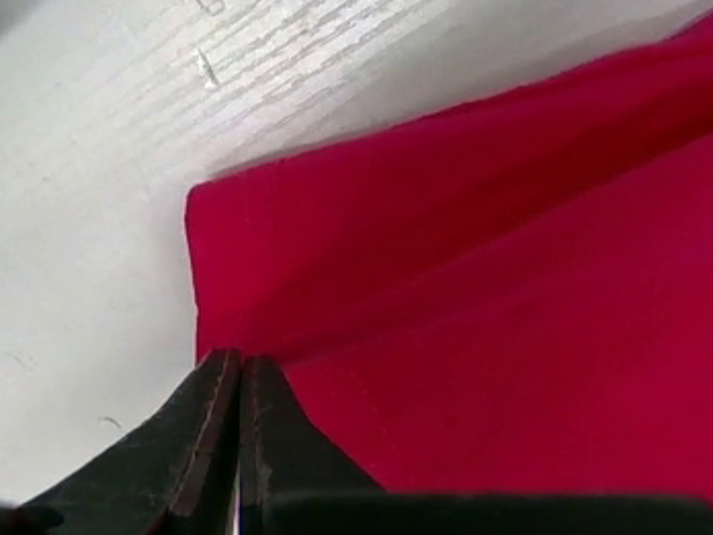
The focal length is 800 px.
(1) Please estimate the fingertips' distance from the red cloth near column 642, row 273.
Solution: About 3.1 inches
